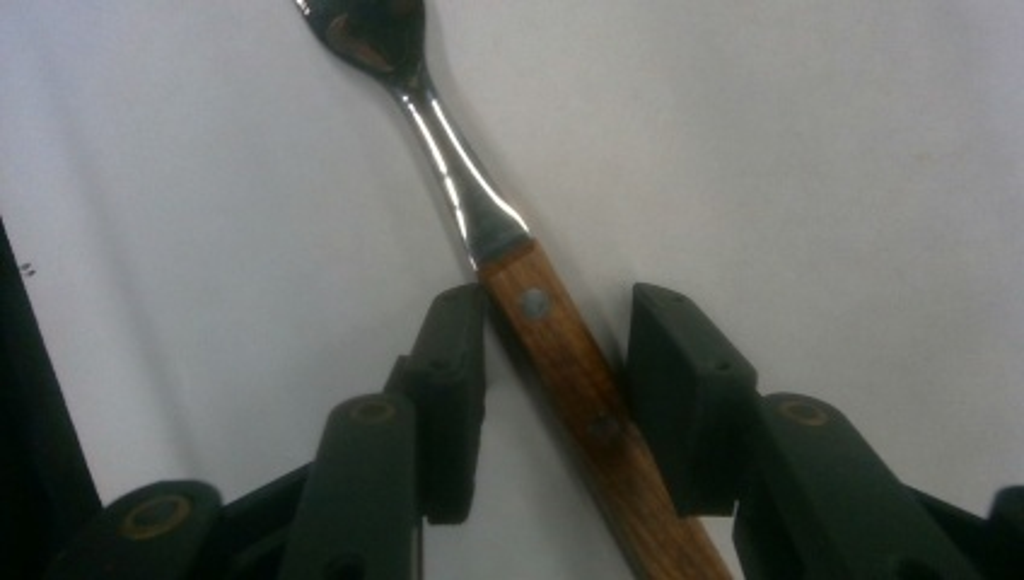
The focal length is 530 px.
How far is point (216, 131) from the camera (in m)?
0.108
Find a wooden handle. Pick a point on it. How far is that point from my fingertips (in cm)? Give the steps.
Where the fingertips would meet: at (552, 320), depth ≈ 11.2 cm
Wooden handle: at (667, 547), depth ≈ 10.3 cm
Ahead = object depth - fingertip depth = 10.3 - 11.2 = -0.9 cm
Right of the fingertips ≈ 2.2 cm
Down from the fingertips ≈ 4.4 cm
Total distance = √(ahead² + right² + down²) = √((-0.9)² + 2.2² + 4.4²) = 5.0 cm
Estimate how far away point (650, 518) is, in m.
0.103
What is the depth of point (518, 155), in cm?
10.9
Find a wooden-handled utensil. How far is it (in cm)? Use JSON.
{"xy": [370, 30], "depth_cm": 10.3}
